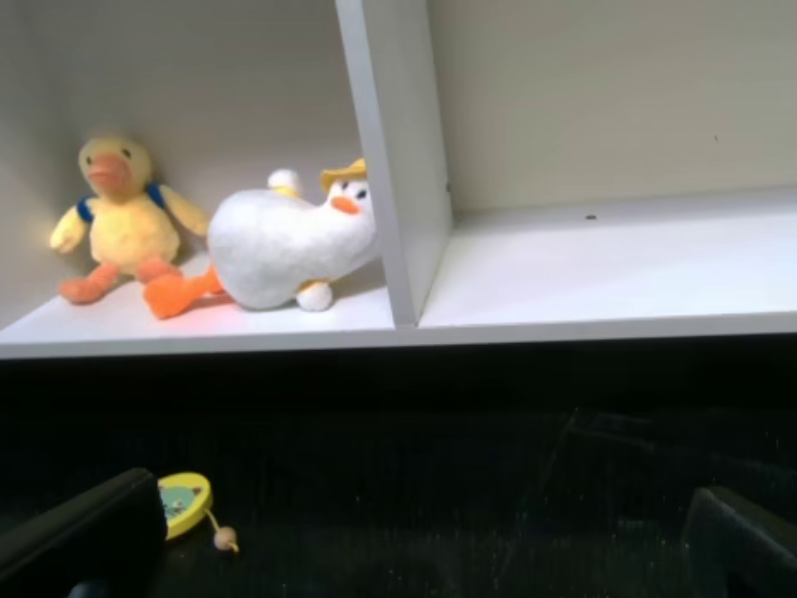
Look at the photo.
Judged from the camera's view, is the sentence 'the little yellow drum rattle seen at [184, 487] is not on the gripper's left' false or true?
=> False.
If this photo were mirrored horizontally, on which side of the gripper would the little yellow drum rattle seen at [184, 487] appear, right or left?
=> Right.
